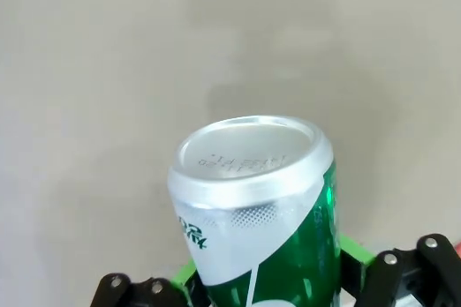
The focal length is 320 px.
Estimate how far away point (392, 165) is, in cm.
20.7
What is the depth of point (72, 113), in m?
0.174
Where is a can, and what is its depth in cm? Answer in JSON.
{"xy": [252, 178], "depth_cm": 8.3}
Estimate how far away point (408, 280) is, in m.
0.093
